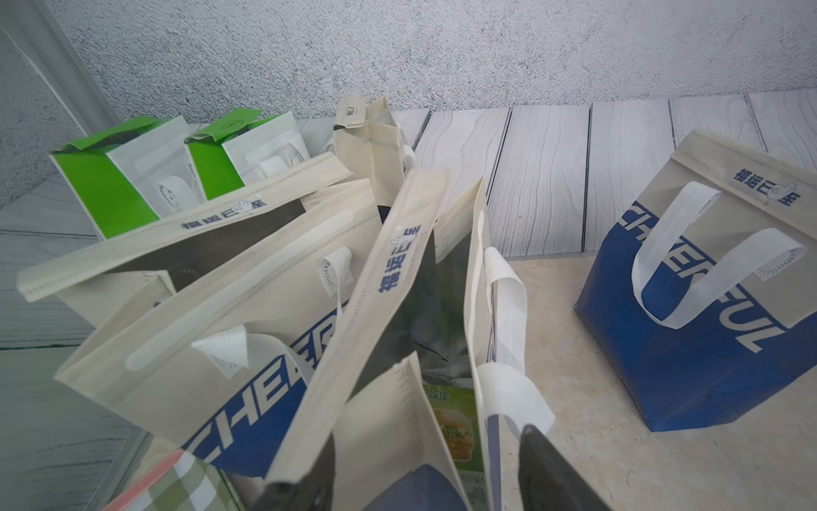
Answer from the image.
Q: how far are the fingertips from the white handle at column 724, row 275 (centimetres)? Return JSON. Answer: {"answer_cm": 30.5}
